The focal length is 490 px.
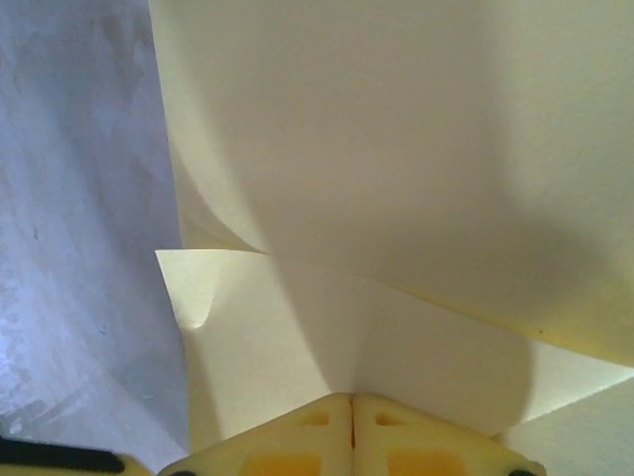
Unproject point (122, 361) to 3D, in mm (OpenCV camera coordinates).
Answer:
(-67, 43, 173)

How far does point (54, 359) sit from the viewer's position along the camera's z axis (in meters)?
0.23

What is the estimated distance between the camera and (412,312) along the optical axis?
7.9 centimetres

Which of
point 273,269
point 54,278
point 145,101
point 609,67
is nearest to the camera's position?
point 609,67

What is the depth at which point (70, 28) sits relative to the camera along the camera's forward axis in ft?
0.47

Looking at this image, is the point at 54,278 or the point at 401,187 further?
the point at 54,278

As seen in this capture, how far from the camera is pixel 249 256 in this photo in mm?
105

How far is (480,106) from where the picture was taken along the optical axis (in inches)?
2.51

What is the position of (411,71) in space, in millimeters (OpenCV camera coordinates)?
(14, -24, 70)

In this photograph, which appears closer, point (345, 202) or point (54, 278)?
point (345, 202)

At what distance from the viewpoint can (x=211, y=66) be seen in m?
0.10

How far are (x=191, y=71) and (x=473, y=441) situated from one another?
0.09m

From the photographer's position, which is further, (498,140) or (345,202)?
(345,202)

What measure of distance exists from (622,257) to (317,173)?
0.163 ft

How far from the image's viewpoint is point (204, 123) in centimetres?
10.7

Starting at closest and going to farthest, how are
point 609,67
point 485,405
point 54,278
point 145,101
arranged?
point 609,67 → point 485,405 → point 145,101 → point 54,278

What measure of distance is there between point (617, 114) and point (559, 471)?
50 millimetres

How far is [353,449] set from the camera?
0.230 feet

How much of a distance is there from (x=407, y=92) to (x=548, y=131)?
0.070 feet

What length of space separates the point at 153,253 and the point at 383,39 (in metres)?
0.09

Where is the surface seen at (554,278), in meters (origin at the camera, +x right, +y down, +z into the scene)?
(0.031, 0.005, 0.062)

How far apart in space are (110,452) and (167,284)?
0.139ft

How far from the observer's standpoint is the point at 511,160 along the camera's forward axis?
63mm
